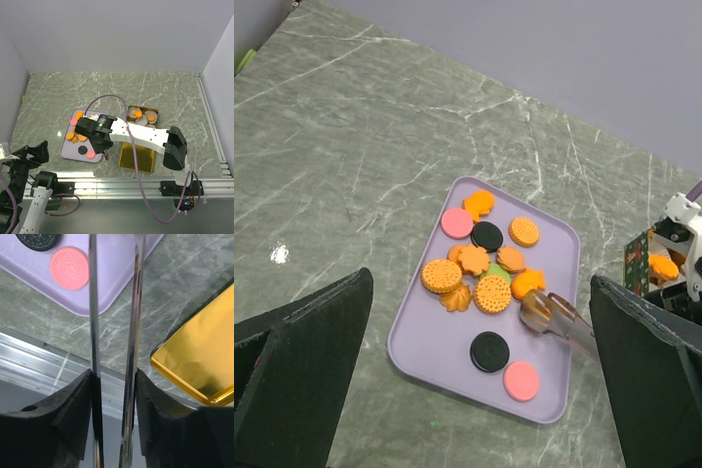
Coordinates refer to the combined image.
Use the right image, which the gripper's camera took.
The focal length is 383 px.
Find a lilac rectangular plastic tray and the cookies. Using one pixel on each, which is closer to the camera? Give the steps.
Lilac rectangular plastic tray: at (427, 361), depth ≈ 41.2 cm
Cookies: at (475, 258), depth ≈ 48.4 cm
Depths: 41.2 < 48.4
Closer to the camera: lilac rectangular plastic tray
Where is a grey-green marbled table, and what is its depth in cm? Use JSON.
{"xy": [331, 146], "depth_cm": 51.2}
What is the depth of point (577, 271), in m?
0.567
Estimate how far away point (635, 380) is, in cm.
10.2
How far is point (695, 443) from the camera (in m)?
0.072
